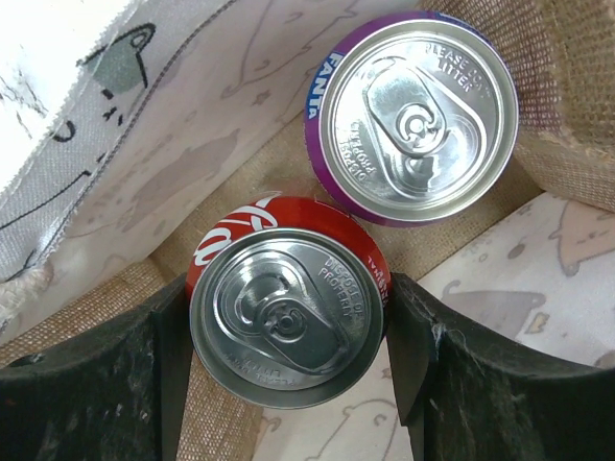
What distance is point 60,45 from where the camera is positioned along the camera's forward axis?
0.732ft

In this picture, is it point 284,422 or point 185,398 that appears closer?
point 185,398

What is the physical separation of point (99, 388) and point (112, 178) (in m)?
0.069

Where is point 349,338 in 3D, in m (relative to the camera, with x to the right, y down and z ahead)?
(0.012, 0.031, 0.117)

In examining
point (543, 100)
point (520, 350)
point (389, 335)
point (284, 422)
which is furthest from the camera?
point (284, 422)

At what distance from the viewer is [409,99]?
0.109m

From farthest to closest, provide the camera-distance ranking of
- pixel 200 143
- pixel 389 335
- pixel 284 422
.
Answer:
1. pixel 284 422
2. pixel 200 143
3. pixel 389 335

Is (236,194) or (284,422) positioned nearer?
(284,422)

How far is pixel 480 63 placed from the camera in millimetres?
105

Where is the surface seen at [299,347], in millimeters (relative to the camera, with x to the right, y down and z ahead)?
(-2, 33, 115)

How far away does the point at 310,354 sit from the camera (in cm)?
11.6

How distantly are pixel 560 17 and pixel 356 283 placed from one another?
0.078m

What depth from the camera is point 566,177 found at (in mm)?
154

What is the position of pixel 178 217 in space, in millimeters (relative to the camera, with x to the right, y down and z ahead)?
(-71, -7, 225)

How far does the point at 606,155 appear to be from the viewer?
0.094 m

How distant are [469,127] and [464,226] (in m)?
0.131

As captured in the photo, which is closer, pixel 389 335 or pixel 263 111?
pixel 389 335

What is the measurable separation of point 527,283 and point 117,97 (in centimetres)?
16.3

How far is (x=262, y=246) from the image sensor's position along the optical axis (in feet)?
0.364

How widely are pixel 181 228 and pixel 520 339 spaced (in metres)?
0.185

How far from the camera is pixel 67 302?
16.0 centimetres

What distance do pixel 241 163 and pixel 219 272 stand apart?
5.05 inches

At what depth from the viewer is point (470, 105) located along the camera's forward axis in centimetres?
10.8
